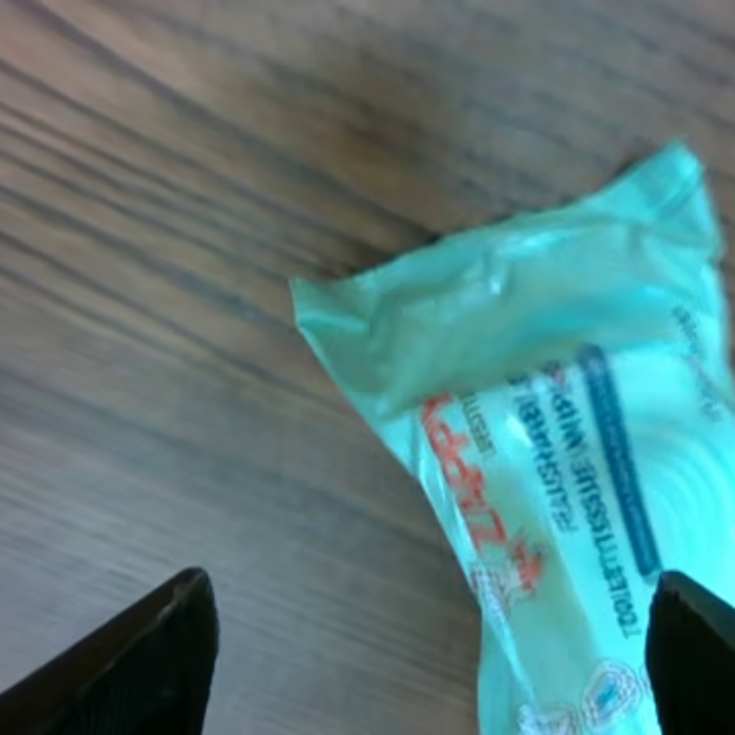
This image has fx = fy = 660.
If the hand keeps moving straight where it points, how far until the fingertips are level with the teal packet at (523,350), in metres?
0.047 metres.

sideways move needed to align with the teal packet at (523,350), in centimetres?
1.8 centimetres to the right, approximately.

